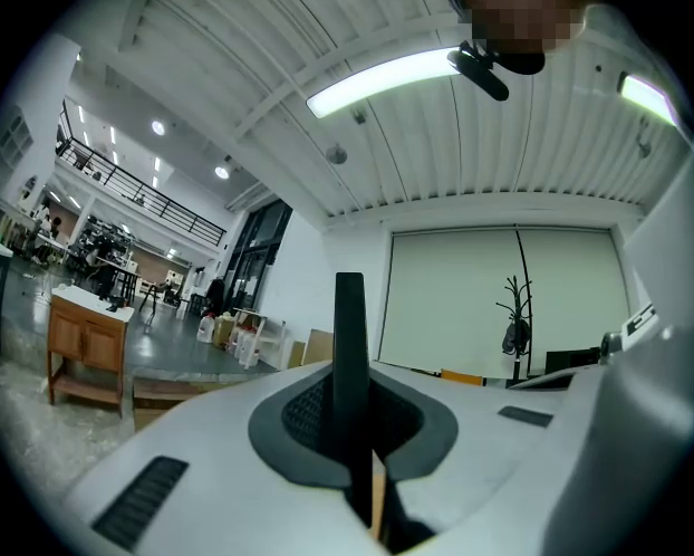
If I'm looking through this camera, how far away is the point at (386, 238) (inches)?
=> 93.6in
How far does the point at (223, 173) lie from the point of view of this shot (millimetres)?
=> 4524mm
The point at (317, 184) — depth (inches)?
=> 88.0in
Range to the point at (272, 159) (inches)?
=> 71.5in
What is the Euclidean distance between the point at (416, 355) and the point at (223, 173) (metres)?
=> 7.319m
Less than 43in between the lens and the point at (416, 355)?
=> no
